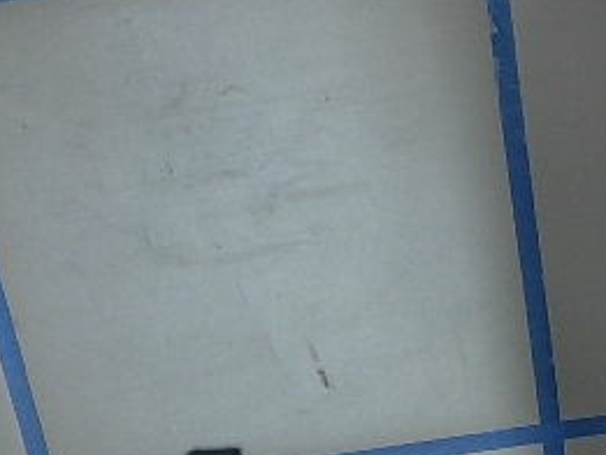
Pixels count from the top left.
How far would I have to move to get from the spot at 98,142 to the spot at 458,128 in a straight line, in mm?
They're about 153 millimeters apart.
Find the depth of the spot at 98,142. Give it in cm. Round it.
I'd say 48 centimeters.
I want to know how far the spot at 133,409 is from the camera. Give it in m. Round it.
Roughly 0.52 meters.
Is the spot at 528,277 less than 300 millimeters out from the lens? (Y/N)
N
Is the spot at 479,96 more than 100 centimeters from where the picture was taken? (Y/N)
N
